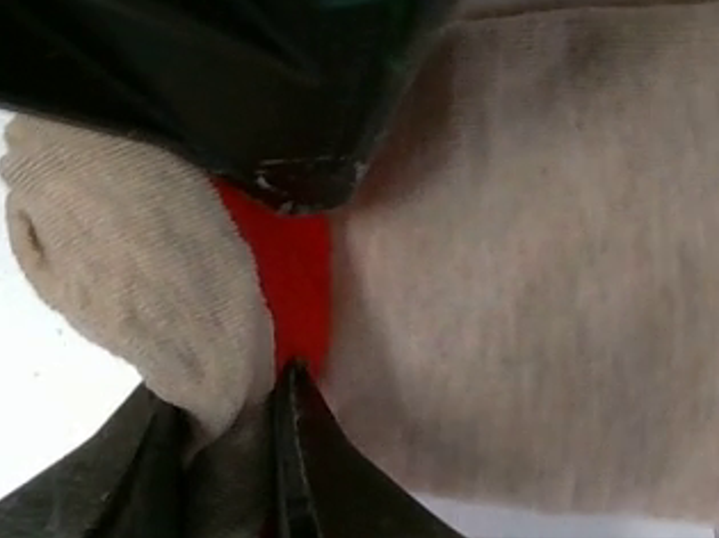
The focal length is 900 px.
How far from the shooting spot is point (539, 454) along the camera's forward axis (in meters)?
0.145

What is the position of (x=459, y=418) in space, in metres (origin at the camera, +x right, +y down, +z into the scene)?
(0.016, 0.024, 0.149)

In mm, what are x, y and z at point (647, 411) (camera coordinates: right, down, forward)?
(42, 21, 138)

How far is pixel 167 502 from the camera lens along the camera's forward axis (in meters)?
0.100

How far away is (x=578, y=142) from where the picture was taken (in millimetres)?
132

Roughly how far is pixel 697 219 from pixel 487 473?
5.2 cm

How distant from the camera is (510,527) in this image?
16.3 cm

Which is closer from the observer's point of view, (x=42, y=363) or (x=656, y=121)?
(x=656, y=121)

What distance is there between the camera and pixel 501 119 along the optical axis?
13.5cm

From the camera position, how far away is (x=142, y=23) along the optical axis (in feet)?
0.292

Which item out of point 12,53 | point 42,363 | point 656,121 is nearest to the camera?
point 12,53

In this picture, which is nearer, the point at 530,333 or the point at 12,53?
the point at 12,53

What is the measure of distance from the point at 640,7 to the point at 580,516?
78 mm

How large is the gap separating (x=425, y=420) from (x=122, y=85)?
3.11 inches

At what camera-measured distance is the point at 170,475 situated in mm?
102

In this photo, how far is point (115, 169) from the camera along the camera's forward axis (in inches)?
4.49

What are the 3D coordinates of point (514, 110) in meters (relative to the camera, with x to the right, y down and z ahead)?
(0.022, -0.023, 0.134)

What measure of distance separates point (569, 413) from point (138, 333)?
0.223 ft

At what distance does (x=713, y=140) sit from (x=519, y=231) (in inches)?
1.14

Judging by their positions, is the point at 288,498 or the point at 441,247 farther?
the point at 441,247

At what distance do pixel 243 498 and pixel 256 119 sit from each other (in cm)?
5.6

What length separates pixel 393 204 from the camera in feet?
0.468

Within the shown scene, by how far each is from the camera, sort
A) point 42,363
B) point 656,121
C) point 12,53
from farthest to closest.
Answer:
point 42,363, point 656,121, point 12,53
